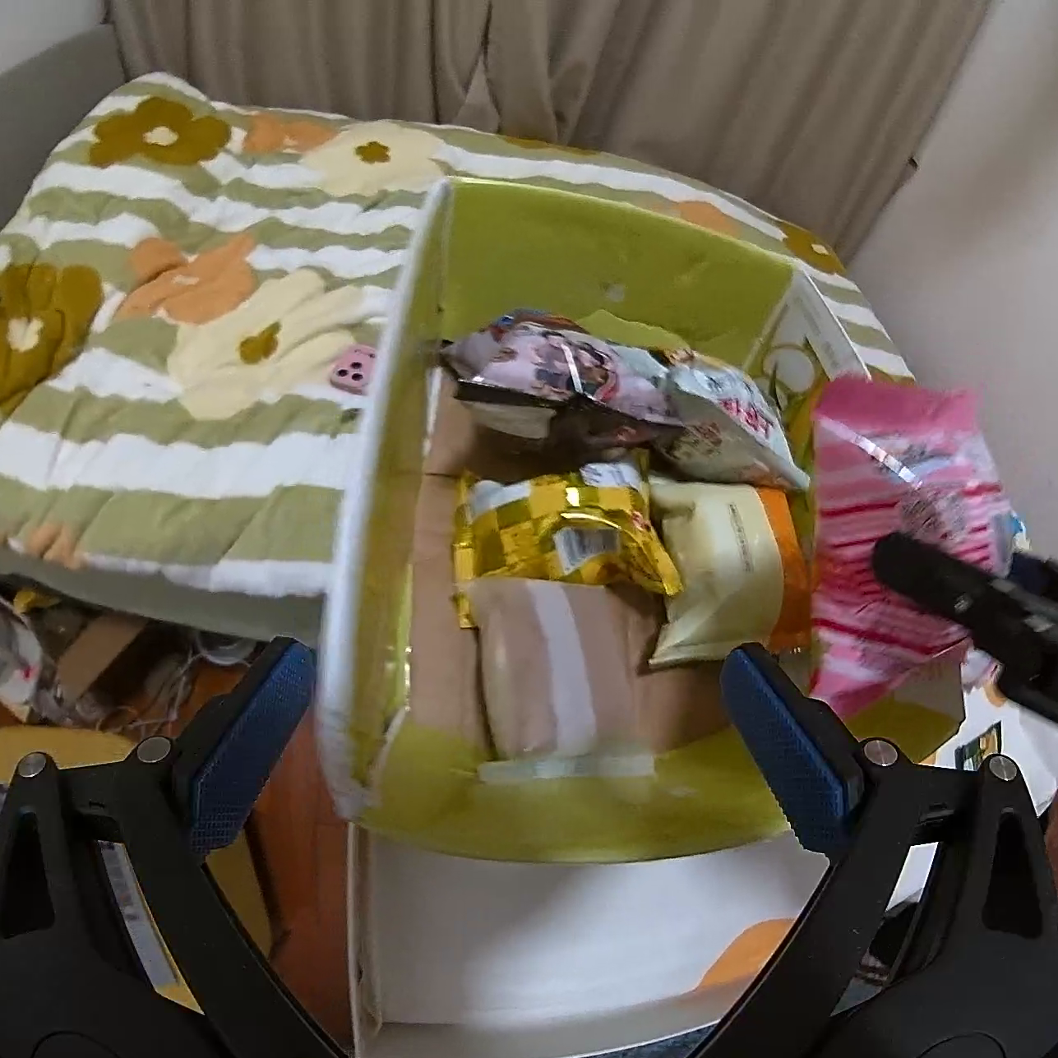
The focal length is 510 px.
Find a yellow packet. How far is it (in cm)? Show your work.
Pixel: (581, 524)
Edges: (453, 552), (649, 521)
Span in the image = sqrt((649 - 453)^2 + (552 - 521)^2) = 198 px
Actual span ≈ 11.0 cm
Distance = focal length * actual span / span in the image = 510 * 11.0 / 198 = 28.3 cm
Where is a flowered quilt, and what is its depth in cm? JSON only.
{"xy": [110, 387], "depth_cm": 47.8}
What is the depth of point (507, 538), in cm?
26.4
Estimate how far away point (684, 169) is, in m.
1.07
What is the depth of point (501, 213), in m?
0.28
